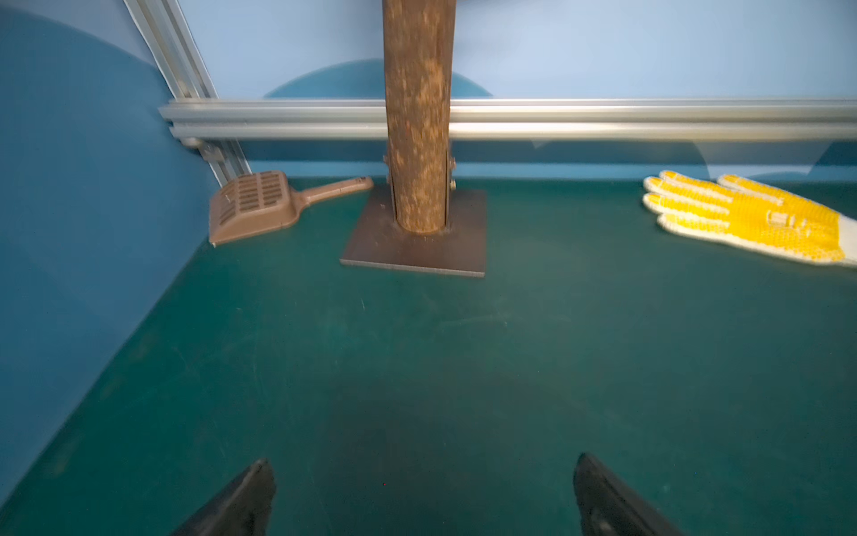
fingertip-to-yellow glove displacement: 33.8 cm to the right; 0.6 cm up; 24.6 cm forward
